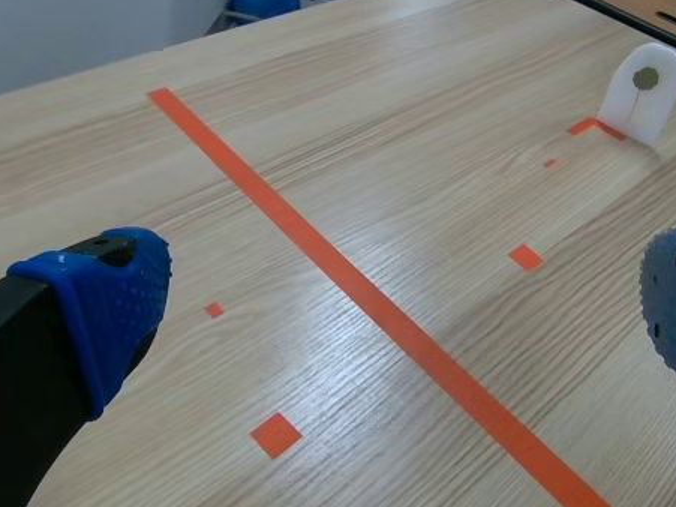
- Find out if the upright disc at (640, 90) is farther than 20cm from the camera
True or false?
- True.
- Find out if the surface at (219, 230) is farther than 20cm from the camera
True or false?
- True.
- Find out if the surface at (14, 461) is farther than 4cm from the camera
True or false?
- True.
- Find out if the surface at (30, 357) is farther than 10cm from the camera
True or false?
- False.
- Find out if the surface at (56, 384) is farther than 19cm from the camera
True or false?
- False.
